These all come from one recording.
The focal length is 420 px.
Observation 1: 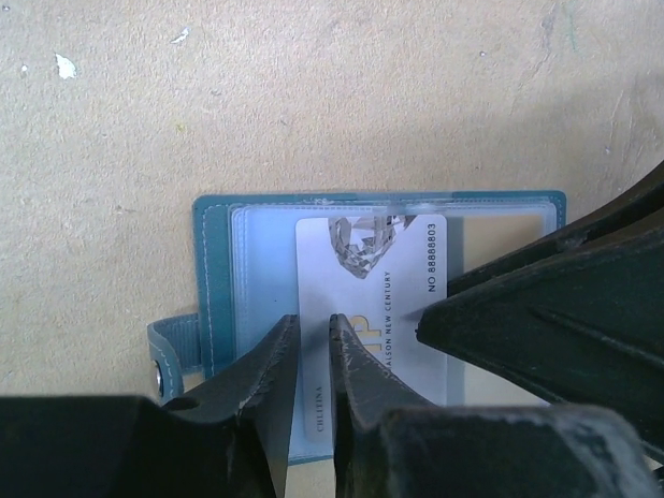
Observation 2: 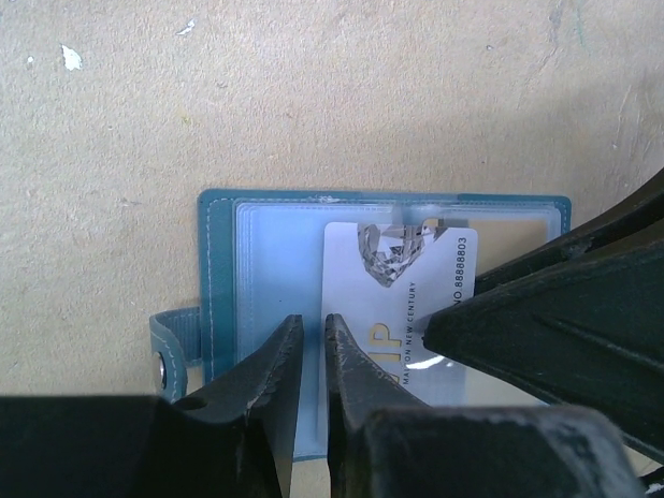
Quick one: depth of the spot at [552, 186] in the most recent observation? 18.5 cm
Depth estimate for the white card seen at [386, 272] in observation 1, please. 15.5 cm
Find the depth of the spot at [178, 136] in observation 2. 14.0 cm
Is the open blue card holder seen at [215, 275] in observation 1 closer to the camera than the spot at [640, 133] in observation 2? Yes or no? Yes
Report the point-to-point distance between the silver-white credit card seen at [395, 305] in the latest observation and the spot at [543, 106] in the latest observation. 11.1 cm
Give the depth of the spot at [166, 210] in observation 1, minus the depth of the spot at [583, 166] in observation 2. -4.8 cm
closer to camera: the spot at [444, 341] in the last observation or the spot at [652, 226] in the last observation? The spot at [652, 226] in the last observation
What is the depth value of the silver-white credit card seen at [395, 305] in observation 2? 15.3 cm
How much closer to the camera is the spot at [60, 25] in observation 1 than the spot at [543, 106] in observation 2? 5.2 cm
